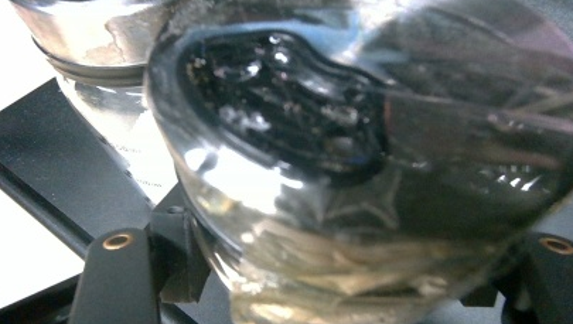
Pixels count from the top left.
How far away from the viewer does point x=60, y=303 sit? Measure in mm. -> 66 mm.
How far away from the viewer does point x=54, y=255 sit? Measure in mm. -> 176 mm.
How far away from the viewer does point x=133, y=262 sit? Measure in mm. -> 61 mm.
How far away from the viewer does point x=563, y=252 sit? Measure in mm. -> 64 mm.
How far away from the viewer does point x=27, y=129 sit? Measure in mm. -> 213 mm.
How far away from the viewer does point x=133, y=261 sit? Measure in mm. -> 62 mm.
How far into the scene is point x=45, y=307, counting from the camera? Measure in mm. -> 65 mm.
